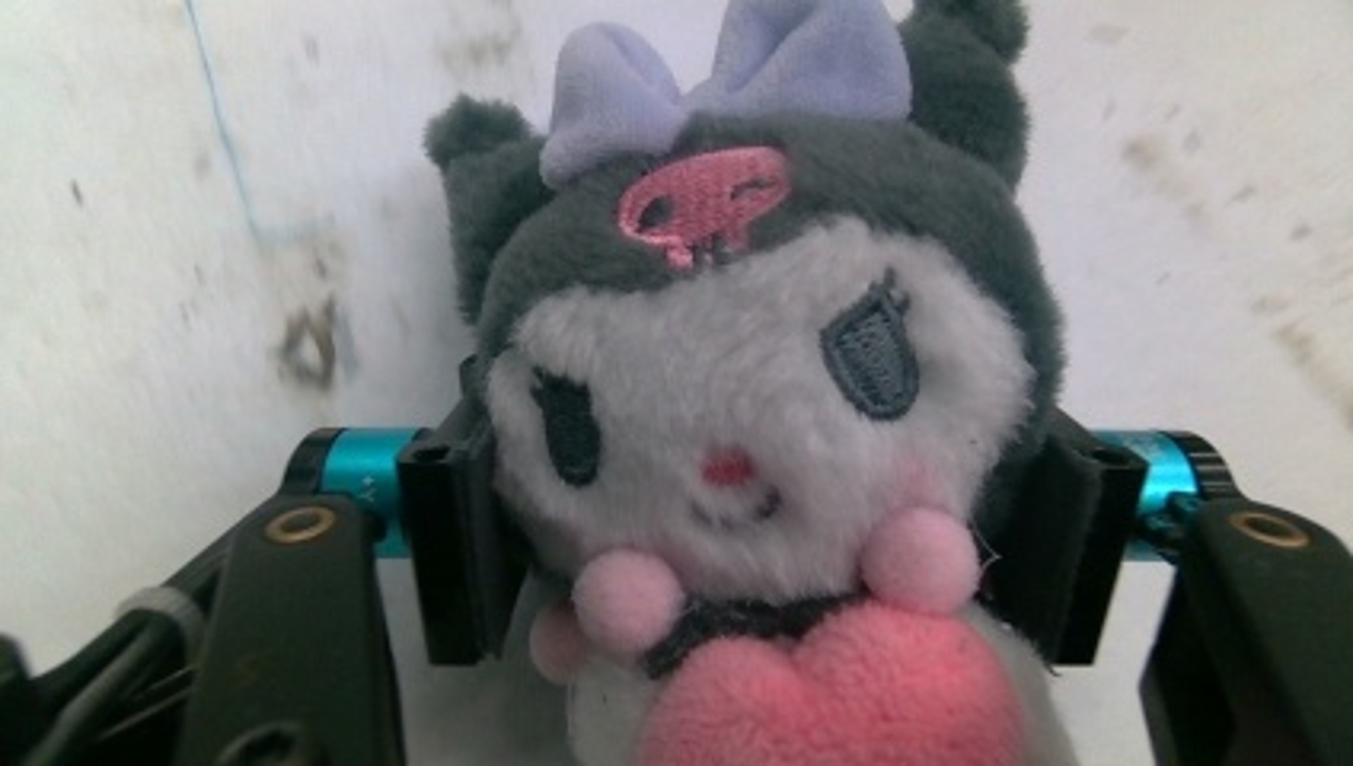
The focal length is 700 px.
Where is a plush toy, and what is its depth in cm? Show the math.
Location: (757, 304)
Endpoints: (497, 429), (1061, 362)
Span in the image = √((1061 − 497)² + (429 − 362)²) = 568 px
Actual span ≈ 6.2 cm
Distance from the camera = focal length × actual span ÷ span in the image = 700 × 6.2 ÷ 568 = 7.6 cm
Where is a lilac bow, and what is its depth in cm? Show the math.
Location: (808, 55)
Endpoints: (556, 110), (897, 41)
Span in the image = √((897 − 556)² + (110 − 41)²) = 348 px
Actual span ≈ 4.0 cm
Distance from the camera = focal length × actual span ÷ span in the image = 700 × 4.0 ÷ 348 = 8.0 cm
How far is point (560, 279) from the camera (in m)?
0.08
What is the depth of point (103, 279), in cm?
11.6
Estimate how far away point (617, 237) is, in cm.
7.5
